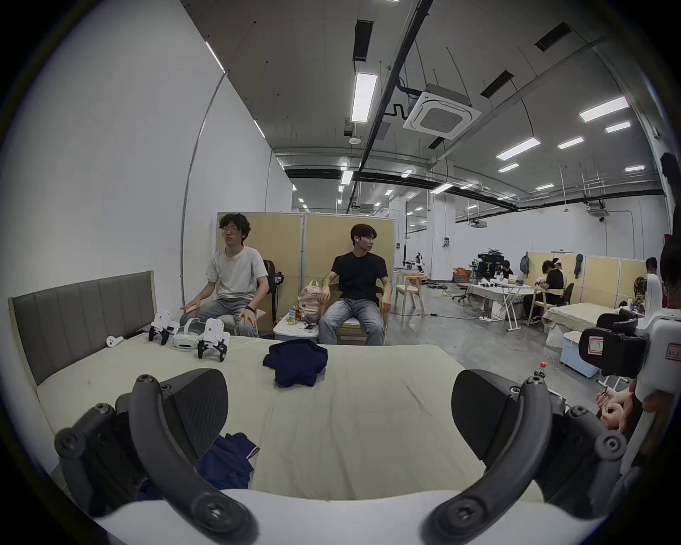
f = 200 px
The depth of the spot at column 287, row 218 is 6.8 ft.
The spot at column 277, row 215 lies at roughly 6.7 ft from the camera.
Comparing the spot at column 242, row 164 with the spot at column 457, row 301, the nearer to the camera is the spot at column 242, row 164.
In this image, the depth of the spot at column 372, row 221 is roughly 6.8 ft.
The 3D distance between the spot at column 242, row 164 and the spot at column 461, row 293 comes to 19.2 ft.
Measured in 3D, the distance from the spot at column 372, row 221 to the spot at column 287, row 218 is 3.0 ft.
